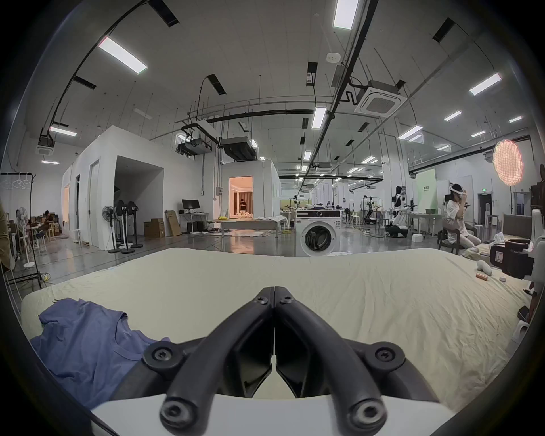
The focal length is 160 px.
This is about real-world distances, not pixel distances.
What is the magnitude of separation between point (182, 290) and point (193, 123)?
17.599 feet

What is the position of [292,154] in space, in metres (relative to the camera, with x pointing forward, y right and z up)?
(8.660, 1.098, 3.636)

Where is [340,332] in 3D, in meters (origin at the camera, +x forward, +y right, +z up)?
(0.286, 0.155, -0.261)

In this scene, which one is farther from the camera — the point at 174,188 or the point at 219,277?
the point at 174,188

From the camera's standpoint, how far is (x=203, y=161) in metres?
6.357

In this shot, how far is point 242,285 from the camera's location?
0.562 metres

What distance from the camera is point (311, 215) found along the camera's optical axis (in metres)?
1.991

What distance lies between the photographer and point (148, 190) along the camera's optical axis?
453.1 cm

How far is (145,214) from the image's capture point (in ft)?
14.993

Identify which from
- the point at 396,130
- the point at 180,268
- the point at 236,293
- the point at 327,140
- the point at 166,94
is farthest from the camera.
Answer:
the point at 327,140

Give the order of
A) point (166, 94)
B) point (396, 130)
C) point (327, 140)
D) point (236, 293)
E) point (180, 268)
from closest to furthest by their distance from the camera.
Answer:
1. point (236, 293)
2. point (180, 268)
3. point (166, 94)
4. point (396, 130)
5. point (327, 140)

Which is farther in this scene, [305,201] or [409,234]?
[305,201]

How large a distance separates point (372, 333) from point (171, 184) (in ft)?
20.348

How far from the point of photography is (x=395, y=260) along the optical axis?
2.316 feet

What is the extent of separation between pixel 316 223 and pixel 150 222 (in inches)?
205.53

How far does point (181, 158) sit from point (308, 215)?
566.9 cm

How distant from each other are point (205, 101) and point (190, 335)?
23.931 ft

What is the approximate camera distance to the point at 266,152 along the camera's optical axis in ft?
28.848

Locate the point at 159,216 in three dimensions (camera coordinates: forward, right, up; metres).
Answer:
(4.548, -3.814, 0.076)

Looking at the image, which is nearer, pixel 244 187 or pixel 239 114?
pixel 239 114

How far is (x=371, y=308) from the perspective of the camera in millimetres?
353

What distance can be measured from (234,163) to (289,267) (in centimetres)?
705.8

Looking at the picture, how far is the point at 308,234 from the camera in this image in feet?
6.918
